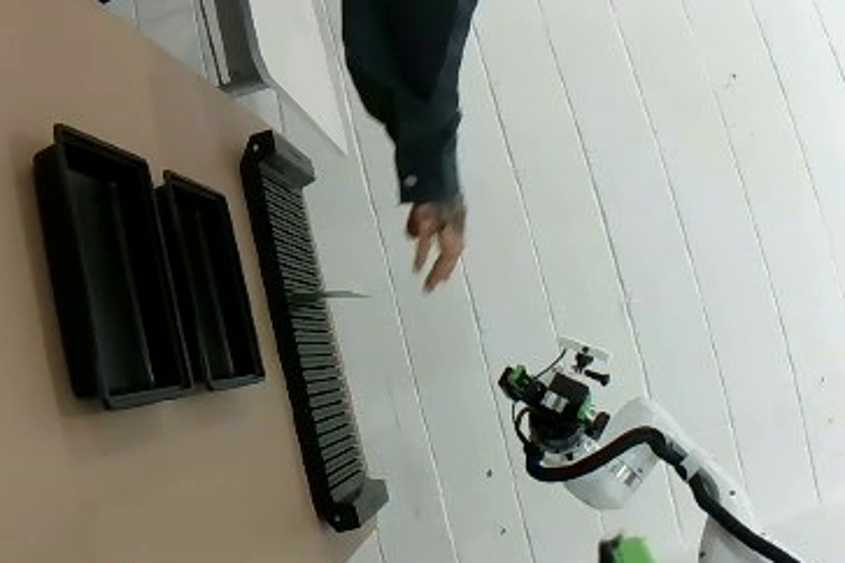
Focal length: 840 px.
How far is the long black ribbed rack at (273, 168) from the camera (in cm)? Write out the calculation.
Real size ≈ 46.7 cm
Opposite edges: (266, 134), (356, 526)
Apparent size = √((356 − 266)² + (526 − 134)²) = 402 px
Distance from the camera = focal length × real size / apparent size = 840 × 46.7 / 402 = 97.6 cm
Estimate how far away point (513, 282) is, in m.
2.095
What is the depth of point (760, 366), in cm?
196.4
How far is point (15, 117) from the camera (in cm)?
50.6
